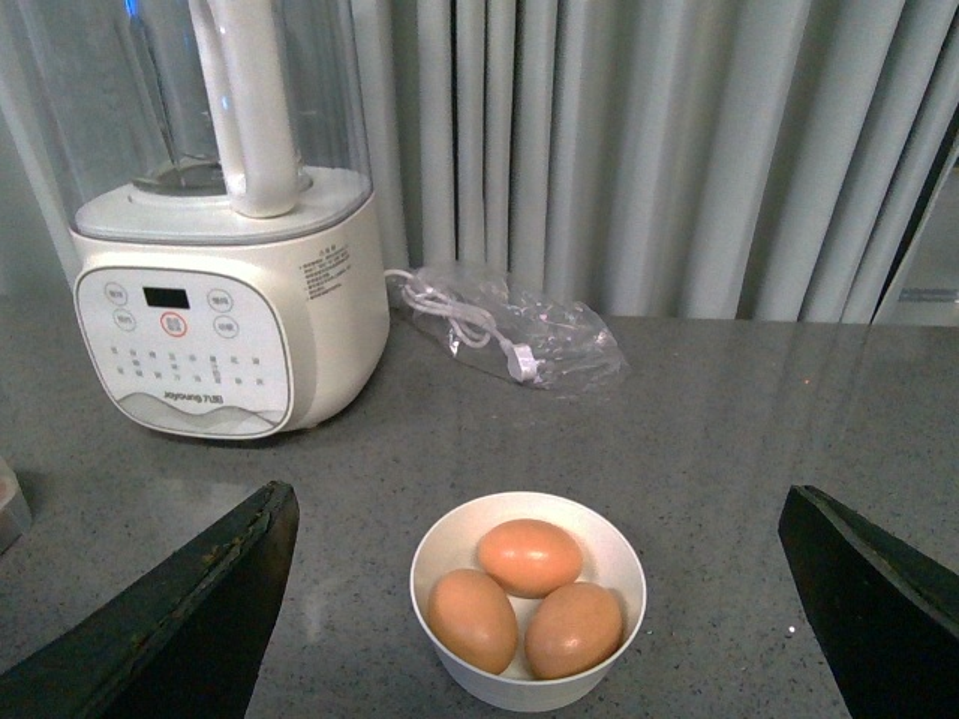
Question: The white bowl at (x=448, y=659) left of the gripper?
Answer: yes

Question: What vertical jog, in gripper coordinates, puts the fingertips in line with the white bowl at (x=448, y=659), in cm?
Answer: 18.3cm down

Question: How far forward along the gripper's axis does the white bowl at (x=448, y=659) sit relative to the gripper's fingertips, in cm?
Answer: 9.3cm

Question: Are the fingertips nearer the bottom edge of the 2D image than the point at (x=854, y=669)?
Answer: no

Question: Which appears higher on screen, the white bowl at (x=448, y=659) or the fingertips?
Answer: the fingertips

